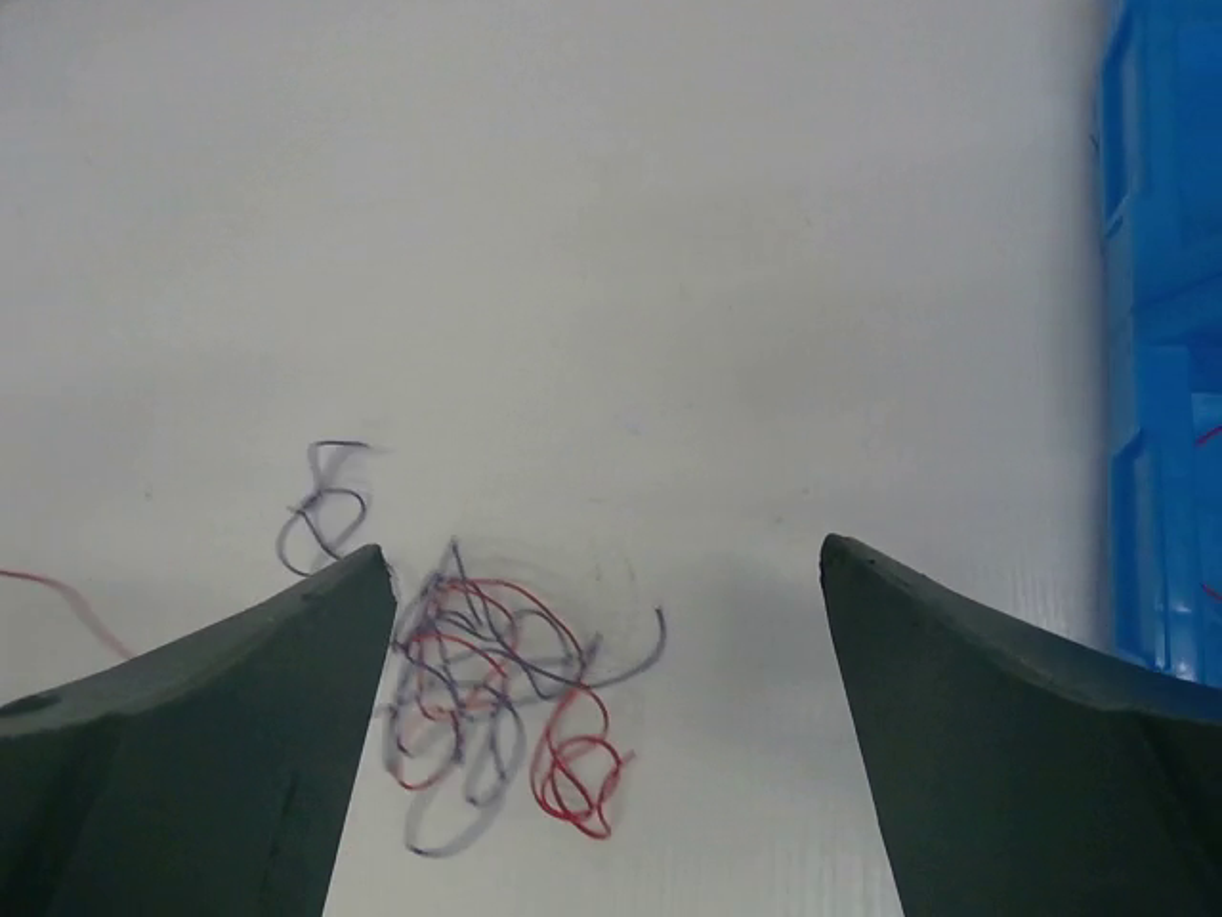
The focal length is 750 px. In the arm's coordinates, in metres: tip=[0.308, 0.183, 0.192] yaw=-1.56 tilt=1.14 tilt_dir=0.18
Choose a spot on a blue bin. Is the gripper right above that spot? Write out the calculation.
Blue bin: pixel (1159, 81)
Spot straight below the gripper: (762, 600)
Gap right in the picture ≈ 0.153 m
Gap up in the picture ≈ 0.169 m
Picture right, in the arm's axes = (cos(yaw), sin(yaw)) = (cos(-1.56), sin(-1.56)) = (0.011, -1.000)
Picture up, in the arm's axes = (-sin(yaw), cos(yaw)) = (1.000, 0.011)
Move = gap right × picture right + gap up × picture up = 0.153 × (0.011, -1.000) + 0.169 × (1.000, 0.011) = (0.171, -0.151) m
Target = tip + move = (0.308, 0.183) + (0.171, -0.151) = (0.479, 0.032) m
Distance to move = √(0.171² + (-0.151)²) = 0.228 m
Lined up (within 0.02 m)? 0.228 ≥ 0.02, so no
